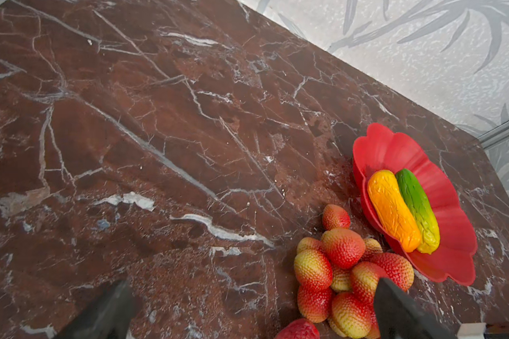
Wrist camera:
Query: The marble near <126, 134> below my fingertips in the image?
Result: no
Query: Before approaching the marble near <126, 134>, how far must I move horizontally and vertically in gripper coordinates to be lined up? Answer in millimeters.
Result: left 142, down 40
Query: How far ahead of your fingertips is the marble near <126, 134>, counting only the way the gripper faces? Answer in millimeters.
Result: 219
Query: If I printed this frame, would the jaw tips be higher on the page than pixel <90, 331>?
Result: yes
